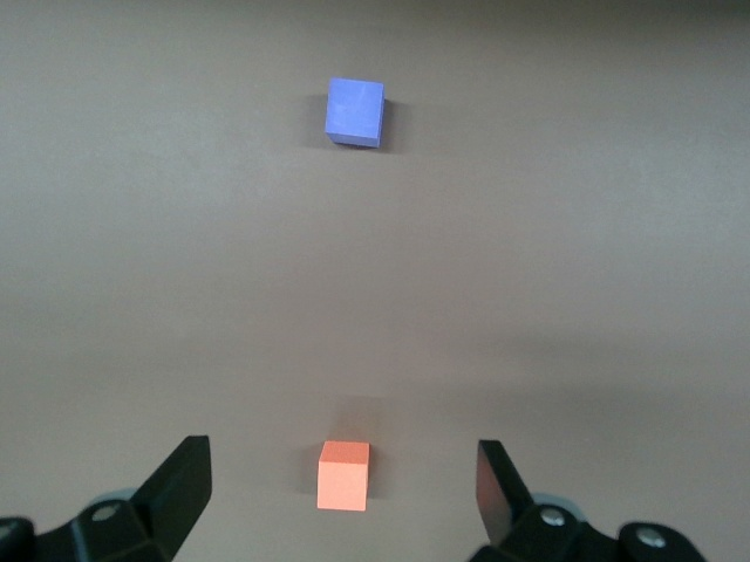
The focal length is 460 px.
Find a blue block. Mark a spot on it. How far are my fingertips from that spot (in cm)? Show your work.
Where the fingertips would meet: pixel (348, 447), depth ≈ 16.4 cm
Blue block: pixel (355, 100), depth ≈ 49.9 cm
Forward = object depth − fingertip depth = 49.9 − 16.4 = 33.5 cm
Right of the fingertips ≈ -1.4 cm
Down from the fingertips ≈ -26.2 cm
Total distance = √(forward² + right² + down²) = √(33.5² + (-1.4)² + (-26.2)²) = 42.6 cm
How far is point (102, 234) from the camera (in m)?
0.583
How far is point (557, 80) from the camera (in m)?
0.548
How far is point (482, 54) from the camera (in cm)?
54.6
